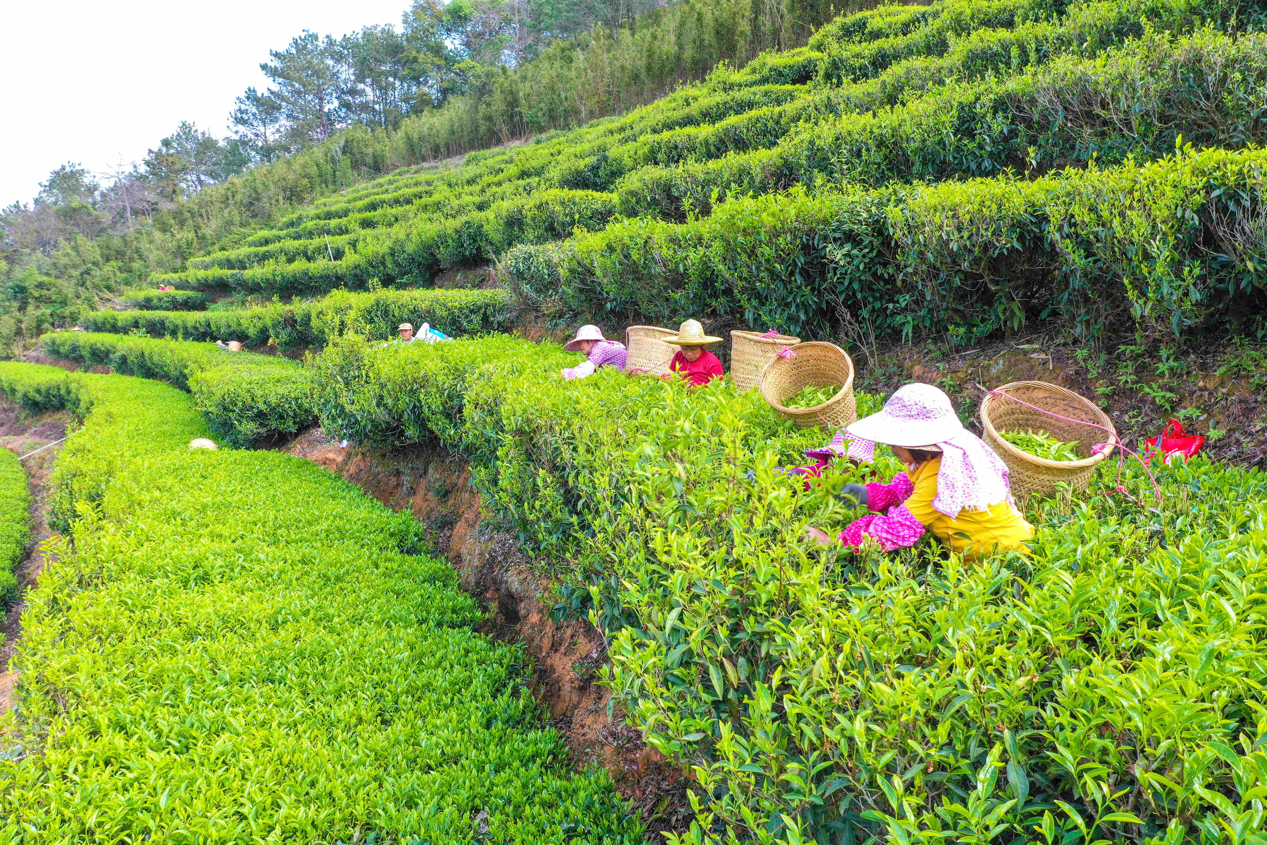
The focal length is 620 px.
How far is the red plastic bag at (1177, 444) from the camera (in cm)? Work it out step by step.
Endpoints: (1144, 450), (1203, 439)
Actual span ≈ 34.3 cm
Span in pixels = √((1203 - 1144)² + (450 - 439)²) = 60 px
Distance from the camera = focal length × actual span / span in pixels = 620 × 34.3 / 60 = 354.4 cm
